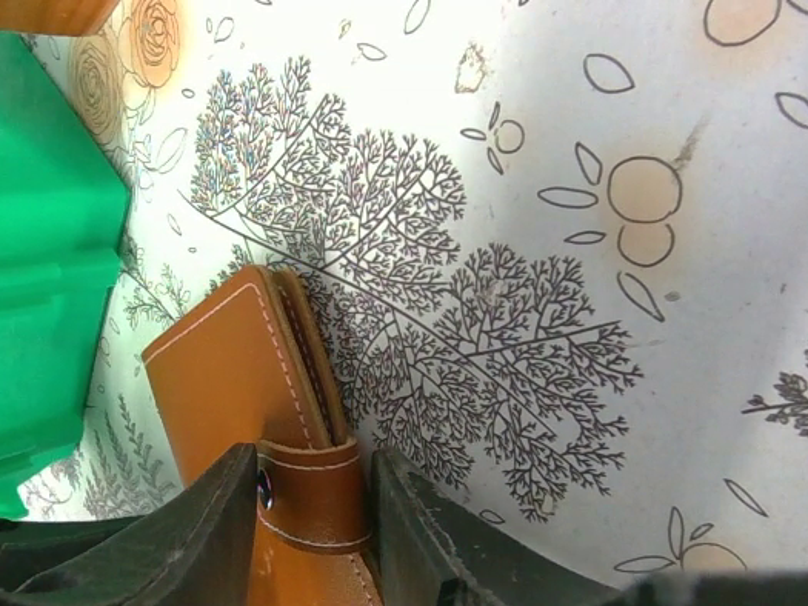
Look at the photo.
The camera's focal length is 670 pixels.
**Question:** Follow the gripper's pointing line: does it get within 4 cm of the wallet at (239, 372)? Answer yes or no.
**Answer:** yes

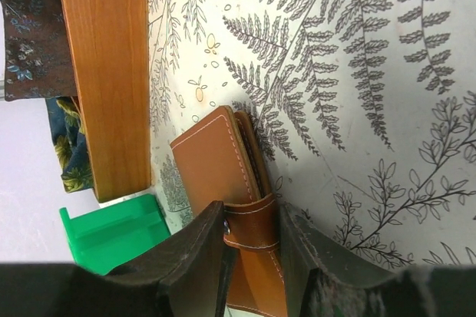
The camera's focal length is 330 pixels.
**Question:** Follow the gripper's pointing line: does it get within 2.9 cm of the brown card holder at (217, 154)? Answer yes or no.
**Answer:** yes

